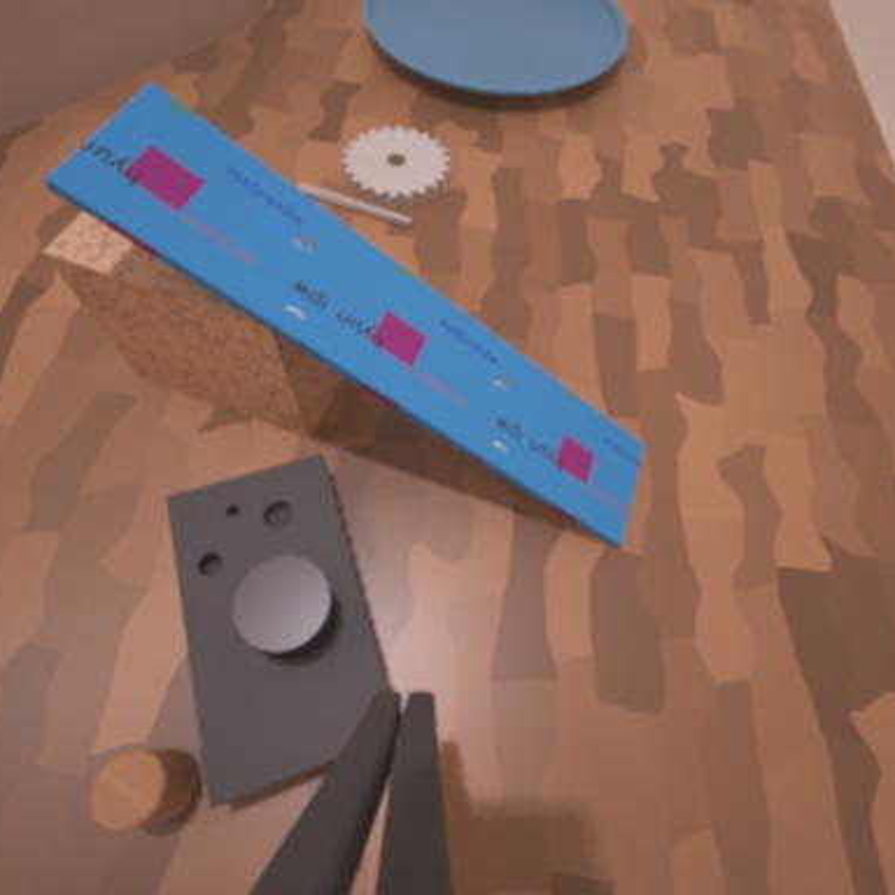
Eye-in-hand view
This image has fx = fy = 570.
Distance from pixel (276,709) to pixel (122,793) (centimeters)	4.1 cm
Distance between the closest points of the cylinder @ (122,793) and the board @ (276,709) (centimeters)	0.7 cm
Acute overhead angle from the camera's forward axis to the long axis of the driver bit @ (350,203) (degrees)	73 degrees
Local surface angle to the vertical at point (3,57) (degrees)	0 degrees
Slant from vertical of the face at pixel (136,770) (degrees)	90 degrees
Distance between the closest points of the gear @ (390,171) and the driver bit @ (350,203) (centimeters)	0.4 cm
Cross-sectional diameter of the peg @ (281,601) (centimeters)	2.8 cm
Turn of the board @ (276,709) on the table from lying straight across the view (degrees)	71 degrees
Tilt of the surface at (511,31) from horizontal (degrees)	0 degrees
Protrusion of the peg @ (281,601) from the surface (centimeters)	1.9 cm
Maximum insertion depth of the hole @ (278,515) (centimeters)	0.5 cm
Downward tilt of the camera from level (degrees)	62 degrees
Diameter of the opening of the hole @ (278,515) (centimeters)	1.0 cm
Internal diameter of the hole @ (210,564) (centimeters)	0.8 cm
